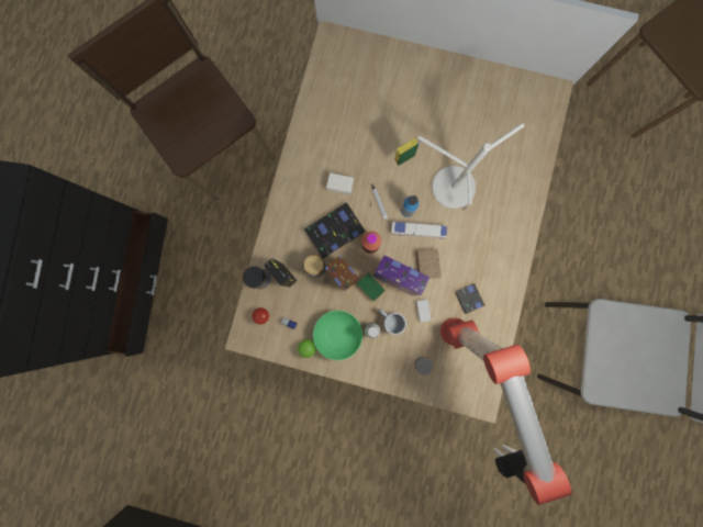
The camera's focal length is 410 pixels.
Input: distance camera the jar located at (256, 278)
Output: About 1.35 meters
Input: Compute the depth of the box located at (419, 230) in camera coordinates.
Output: About 1.43 meters
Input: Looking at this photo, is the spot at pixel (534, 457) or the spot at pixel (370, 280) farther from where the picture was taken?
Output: The spot at pixel (370, 280)
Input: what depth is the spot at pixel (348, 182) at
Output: About 1.44 meters
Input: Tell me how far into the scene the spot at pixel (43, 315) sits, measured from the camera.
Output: About 1.59 meters
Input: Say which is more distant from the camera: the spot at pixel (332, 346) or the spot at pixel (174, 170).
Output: The spot at pixel (174, 170)
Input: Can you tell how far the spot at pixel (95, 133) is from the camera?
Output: About 2.33 meters
